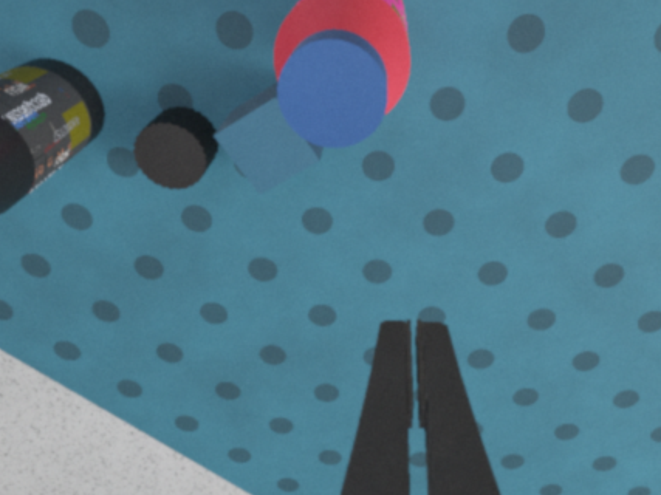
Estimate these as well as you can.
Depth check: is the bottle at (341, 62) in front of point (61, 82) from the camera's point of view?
yes
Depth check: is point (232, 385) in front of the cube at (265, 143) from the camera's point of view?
no
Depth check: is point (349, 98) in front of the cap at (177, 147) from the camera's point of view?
yes
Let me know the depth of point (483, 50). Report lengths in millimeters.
248 mm
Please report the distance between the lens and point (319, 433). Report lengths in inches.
15.6 in
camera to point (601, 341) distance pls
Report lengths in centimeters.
33.2 cm
